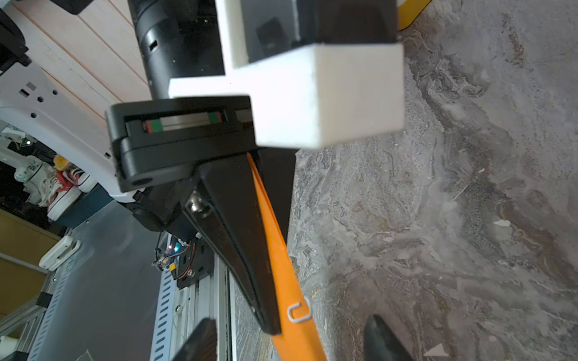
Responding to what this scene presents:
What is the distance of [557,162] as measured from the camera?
0.298 metres

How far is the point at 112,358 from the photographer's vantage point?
20.07 inches

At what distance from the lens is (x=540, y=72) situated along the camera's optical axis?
1.180 feet

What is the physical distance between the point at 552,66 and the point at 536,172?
14.8cm

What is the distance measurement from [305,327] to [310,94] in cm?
10.1

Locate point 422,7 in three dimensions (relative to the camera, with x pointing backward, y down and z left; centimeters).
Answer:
(-55.6, -31.4, -25.7)

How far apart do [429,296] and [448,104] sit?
24.8 cm

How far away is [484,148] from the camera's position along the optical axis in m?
0.348

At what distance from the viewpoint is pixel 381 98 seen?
6.8cm

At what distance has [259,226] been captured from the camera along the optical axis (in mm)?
124

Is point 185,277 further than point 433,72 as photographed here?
Yes

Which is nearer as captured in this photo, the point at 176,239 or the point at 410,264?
the point at 410,264

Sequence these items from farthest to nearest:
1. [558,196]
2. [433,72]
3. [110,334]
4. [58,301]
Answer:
1. [58,301]
2. [110,334]
3. [433,72]
4. [558,196]

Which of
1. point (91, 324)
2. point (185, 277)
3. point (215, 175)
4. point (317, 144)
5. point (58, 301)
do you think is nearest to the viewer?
point (317, 144)

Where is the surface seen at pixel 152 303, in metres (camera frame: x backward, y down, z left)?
(-0.528, 0.196, 0.235)

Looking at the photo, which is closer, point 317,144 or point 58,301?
point 317,144

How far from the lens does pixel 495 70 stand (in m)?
0.397

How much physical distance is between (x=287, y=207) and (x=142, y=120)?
0.217 feet

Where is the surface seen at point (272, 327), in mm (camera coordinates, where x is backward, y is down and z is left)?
(-129, 58, 7)

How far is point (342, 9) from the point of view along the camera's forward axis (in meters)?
0.060

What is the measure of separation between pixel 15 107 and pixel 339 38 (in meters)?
0.384

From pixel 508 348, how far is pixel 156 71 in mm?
319

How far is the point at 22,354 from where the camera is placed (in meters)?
0.656
